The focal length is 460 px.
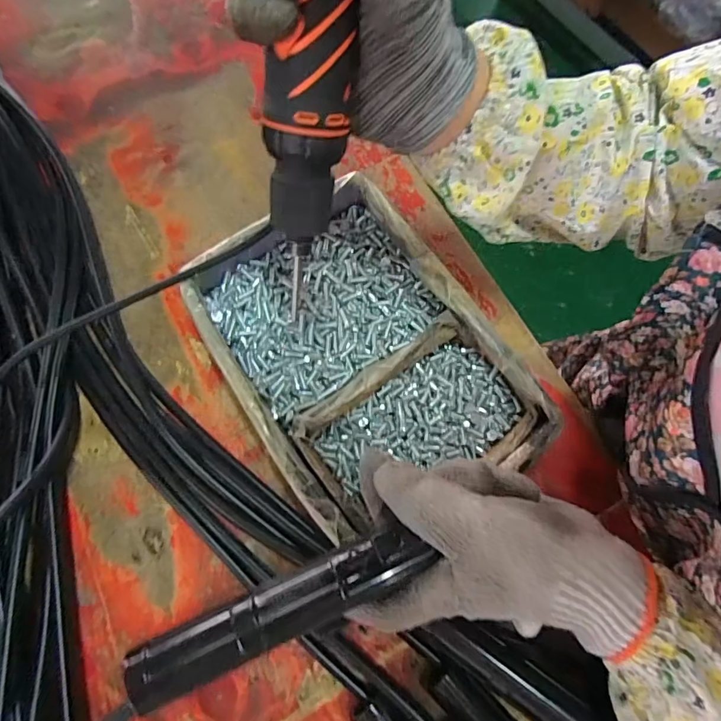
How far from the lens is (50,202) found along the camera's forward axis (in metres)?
0.404

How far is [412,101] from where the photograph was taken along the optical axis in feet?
0.685

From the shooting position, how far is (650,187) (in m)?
0.276

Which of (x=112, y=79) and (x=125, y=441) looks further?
(x=112, y=79)

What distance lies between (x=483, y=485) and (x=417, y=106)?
0.624ft

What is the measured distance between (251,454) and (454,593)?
18.9 centimetres

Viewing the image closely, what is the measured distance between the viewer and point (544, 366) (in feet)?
1.246

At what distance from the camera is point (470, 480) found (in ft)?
0.807

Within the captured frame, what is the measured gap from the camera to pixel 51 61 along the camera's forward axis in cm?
48.3

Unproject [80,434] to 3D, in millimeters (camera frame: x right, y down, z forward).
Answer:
(-218, 57, 357)

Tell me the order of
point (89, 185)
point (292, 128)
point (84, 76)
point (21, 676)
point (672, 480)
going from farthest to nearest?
point (84, 76)
point (89, 185)
point (21, 676)
point (672, 480)
point (292, 128)

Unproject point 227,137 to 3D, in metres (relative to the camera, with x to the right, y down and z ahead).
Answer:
(-0.132, -0.220, 0.451)

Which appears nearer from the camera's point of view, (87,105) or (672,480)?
(672,480)

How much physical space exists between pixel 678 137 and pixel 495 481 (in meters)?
0.220

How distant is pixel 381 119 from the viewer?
21.5 centimetres

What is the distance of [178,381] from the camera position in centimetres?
37.3

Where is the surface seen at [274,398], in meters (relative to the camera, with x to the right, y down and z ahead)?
(-0.063, 0.028, 0.339)

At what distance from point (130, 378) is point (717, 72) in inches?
16.72

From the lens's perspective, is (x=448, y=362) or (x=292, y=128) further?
(x=448, y=362)

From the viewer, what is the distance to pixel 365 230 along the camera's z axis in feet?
1.252

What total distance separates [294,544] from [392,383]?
134 millimetres

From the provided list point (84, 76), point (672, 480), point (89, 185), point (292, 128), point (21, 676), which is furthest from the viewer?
point (84, 76)

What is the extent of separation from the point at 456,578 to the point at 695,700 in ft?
0.363
